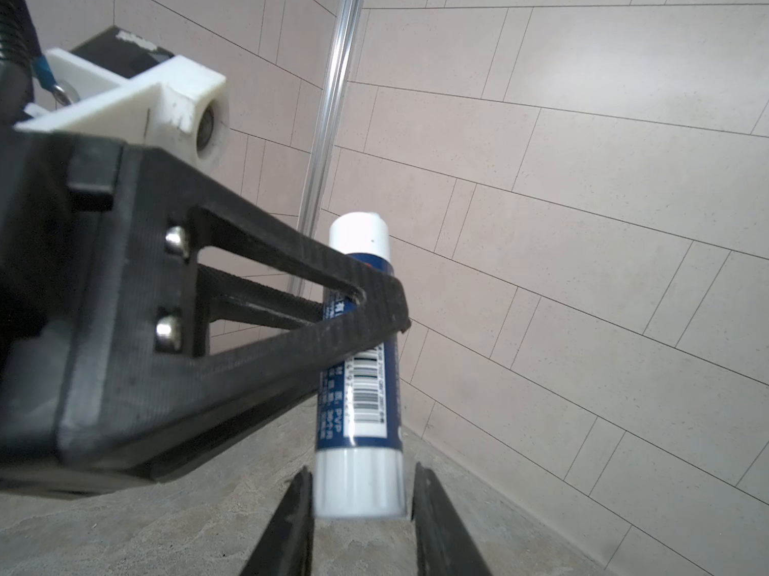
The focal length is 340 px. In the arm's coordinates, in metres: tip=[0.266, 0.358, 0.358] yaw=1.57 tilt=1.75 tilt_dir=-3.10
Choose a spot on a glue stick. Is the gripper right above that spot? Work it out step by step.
Glue stick: at (361, 389)
Spot straight below the gripper: (359, 491)
Error right in the image: about -0.005 m
Error up in the image: about 0.007 m
Image right, in the arm's axes = (cos(yaw), sin(yaw)) = (cos(1.57), sin(1.57)) = (0.001, 1.000)
Image up, in the arm's axes = (-sin(yaw), cos(yaw)) = (-1.000, 0.001)
Move = error right * image right + error up * image up = -0.005 * (0.001, 1.000) + 0.007 * (-1.000, 0.001) = (-0.007, -0.005) m
New position = tip + move = (0.266, 0.358) + (-0.007, -0.005) = (0.259, 0.353) m
Distance to move = sqrt((-0.007)^2 + (-0.005)^2) = 0.009 m
Lined up (within 0.02 m)? 0.009 < 0.02, so yes
